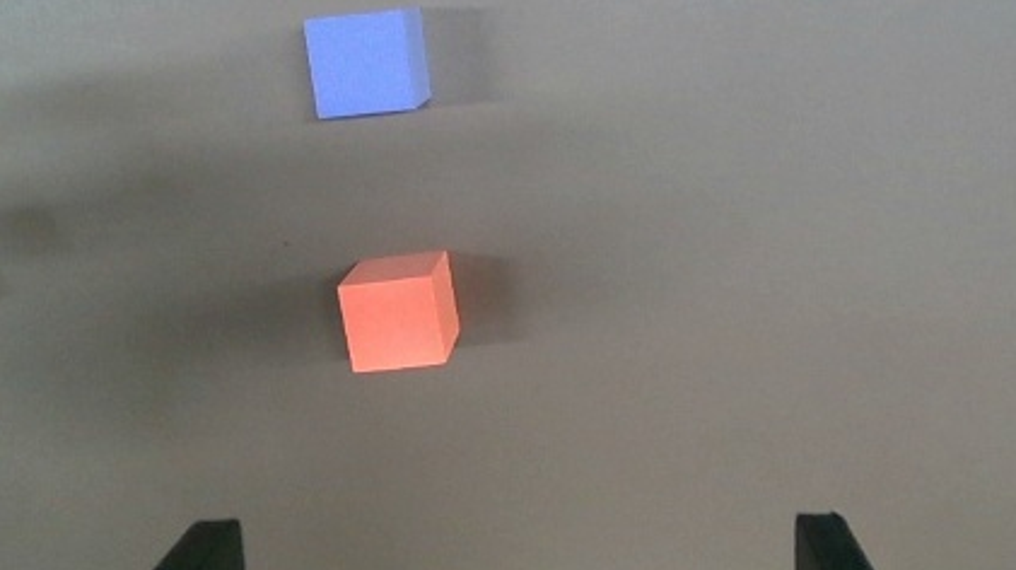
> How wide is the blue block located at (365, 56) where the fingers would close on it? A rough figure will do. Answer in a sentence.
A gripper closing on the blue block located at (365, 56) needs an opening of about 3 in.
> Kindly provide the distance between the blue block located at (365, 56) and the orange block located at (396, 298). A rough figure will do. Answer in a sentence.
The distance of the blue block located at (365, 56) from the orange block located at (396, 298) is about 6 in.
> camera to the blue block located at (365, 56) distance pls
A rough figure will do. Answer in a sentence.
In this image, the depth of the blue block located at (365, 56) is roughly 22 in.
